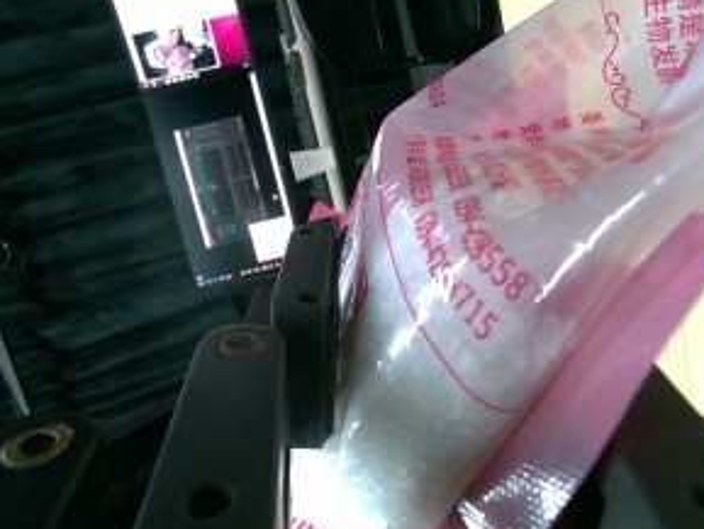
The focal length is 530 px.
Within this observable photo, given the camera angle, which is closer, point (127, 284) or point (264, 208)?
point (264, 208)

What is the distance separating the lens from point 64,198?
7.486 ft

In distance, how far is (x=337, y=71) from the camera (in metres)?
1.35

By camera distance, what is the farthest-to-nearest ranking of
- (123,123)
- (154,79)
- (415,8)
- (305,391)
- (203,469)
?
(123,123)
(154,79)
(415,8)
(305,391)
(203,469)

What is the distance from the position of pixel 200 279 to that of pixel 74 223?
29.64 inches

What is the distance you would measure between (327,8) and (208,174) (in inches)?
34.15

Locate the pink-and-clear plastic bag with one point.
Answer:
(559, 252)

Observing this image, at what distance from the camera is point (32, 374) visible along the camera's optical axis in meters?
2.37

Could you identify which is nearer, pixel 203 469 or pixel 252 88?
pixel 203 469

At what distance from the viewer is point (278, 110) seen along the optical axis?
190.5 centimetres

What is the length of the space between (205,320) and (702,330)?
2.22 metres

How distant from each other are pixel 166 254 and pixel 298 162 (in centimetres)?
101.8

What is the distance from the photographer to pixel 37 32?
2207 millimetres

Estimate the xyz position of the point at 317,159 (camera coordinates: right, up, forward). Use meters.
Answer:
(-0.097, 0.301, 1.521)

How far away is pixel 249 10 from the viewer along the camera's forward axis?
72.53 inches

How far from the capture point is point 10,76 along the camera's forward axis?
2215 mm

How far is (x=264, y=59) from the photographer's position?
6.154ft

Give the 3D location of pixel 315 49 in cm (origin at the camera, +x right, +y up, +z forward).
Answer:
(-8.5, 50.2, 123.7)
